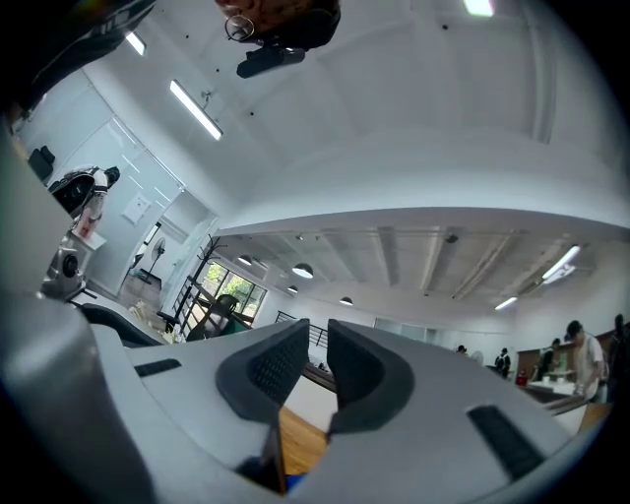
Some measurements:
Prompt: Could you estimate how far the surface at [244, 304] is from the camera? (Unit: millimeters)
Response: approximately 7563 mm

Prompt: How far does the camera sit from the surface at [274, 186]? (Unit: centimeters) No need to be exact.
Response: approximately 263 cm

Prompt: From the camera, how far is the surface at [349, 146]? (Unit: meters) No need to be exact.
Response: approximately 2.02 m

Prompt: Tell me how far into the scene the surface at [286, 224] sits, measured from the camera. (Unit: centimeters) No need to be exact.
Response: approximately 175 cm

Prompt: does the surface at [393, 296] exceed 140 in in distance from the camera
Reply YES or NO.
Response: YES

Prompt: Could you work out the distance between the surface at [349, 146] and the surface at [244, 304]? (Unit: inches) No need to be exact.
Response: approximately 336 in

